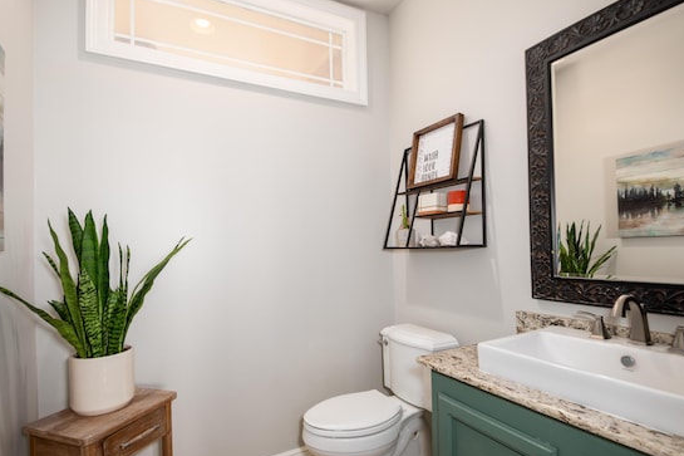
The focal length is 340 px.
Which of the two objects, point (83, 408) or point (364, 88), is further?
point (364, 88)

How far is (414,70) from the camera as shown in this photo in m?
2.14

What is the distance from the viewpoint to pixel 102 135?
157 cm

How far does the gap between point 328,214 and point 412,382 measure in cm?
104

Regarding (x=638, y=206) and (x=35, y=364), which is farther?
(x=35, y=364)

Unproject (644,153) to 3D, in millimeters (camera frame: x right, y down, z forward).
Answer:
(997, -243, 1177)

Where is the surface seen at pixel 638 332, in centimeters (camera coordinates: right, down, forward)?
(93, 33, 111)

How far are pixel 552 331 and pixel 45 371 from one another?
6.93ft

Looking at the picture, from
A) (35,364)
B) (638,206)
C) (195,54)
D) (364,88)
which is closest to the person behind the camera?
(638,206)

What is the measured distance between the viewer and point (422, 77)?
209 centimetres

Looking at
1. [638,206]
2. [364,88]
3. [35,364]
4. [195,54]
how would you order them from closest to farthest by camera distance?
[638,206] < [35,364] < [195,54] < [364,88]

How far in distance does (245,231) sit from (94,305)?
785 millimetres

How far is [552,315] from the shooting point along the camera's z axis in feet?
4.61

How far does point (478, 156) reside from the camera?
172 centimetres

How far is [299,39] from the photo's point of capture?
2167 millimetres

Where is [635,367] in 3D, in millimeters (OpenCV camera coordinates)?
(907, 433, 1087)

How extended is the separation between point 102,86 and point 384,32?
1.76m

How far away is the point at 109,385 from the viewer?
1245 millimetres

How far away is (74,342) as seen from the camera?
4.01 ft

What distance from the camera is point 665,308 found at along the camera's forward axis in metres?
1.10

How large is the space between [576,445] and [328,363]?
1.40 metres

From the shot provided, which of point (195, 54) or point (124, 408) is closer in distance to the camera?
point (124, 408)

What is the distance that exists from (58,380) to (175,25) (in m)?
1.87
